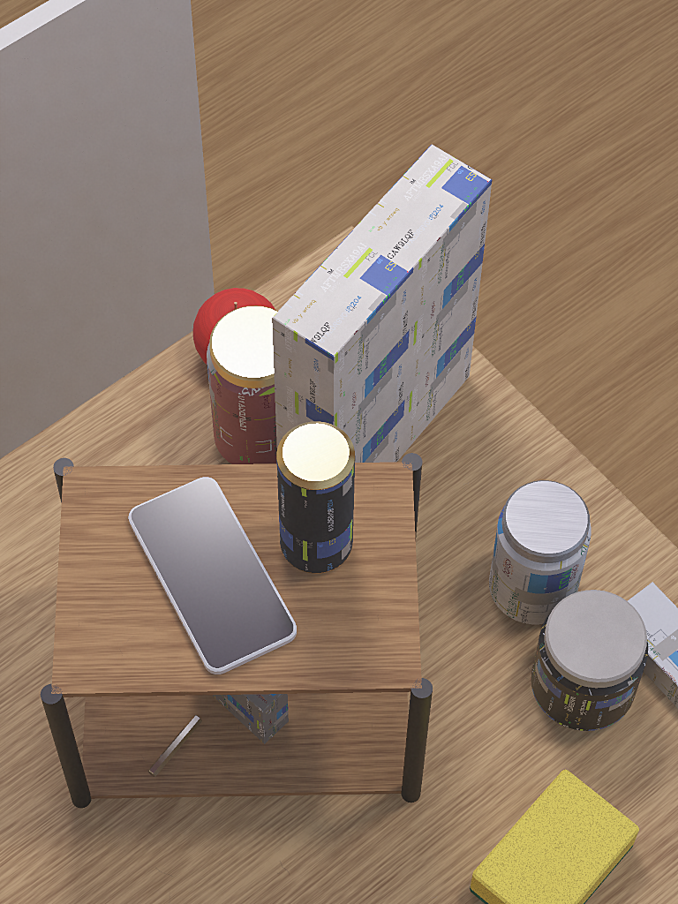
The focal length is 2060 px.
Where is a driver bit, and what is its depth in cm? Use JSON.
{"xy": [175, 746], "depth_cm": 163.3}
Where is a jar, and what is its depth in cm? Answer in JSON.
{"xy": [538, 550], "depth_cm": 159.7}
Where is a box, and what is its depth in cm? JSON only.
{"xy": [388, 314], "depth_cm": 154.6}
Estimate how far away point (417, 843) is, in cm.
160.9
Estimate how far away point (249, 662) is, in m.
1.457
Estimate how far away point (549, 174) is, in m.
2.864
